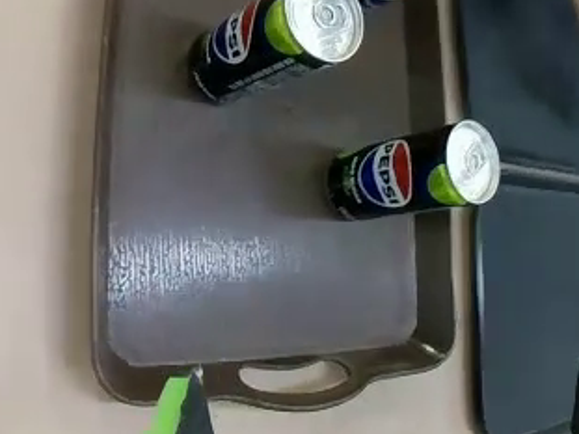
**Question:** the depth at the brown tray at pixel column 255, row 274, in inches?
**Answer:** approx. 17.0 inches

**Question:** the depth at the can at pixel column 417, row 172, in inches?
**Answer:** approx. 16.1 inches

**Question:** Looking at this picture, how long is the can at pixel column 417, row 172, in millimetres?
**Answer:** approx. 120 millimetres

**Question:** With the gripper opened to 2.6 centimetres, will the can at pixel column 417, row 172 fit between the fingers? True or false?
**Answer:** false

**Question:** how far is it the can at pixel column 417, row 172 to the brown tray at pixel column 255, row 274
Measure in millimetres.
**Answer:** approx. 125 millimetres

